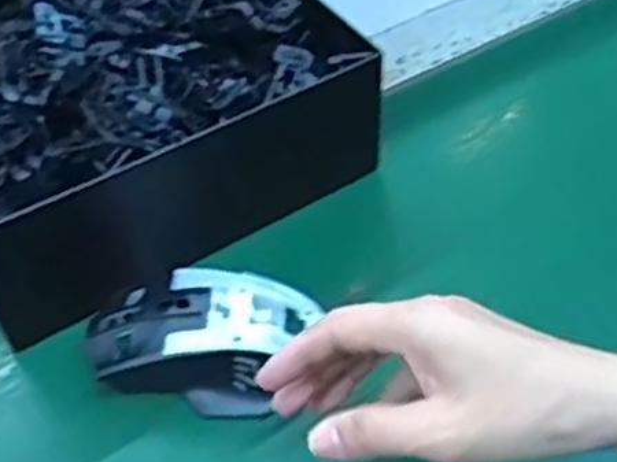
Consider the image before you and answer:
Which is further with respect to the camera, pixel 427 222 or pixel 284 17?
pixel 427 222

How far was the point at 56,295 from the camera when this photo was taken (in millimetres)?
464

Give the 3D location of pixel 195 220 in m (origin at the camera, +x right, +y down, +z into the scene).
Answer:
(-0.063, -0.006, 0.511)

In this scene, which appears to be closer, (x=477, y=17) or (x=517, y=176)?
(x=477, y=17)

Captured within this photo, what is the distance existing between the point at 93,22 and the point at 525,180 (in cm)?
46.4

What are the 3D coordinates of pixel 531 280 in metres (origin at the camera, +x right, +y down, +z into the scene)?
(0.208, 0.046, 0.836)

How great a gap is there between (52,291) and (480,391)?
23.8cm

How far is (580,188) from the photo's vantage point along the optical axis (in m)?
0.777

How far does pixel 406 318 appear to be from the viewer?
1.129 feet

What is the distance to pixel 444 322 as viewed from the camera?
33.6cm

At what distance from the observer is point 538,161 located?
2.603 feet

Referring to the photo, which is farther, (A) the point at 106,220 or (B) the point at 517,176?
(B) the point at 517,176

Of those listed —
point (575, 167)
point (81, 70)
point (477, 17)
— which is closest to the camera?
point (81, 70)

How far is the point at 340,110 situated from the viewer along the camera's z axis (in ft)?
1.646

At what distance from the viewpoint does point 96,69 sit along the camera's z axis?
44.9 centimetres

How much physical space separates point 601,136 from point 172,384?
17.92 inches

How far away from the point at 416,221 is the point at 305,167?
0.376 metres

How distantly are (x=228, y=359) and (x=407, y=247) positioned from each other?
481 millimetres

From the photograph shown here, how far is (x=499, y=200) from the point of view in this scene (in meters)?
0.834

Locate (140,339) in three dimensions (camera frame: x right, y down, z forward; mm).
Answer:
(-79, 51, 434)

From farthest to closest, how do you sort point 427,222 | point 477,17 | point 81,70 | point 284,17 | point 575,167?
point 427,222 → point 575,167 → point 477,17 → point 284,17 → point 81,70

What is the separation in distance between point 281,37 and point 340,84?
4.0 centimetres

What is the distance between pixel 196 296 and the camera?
43.4 cm
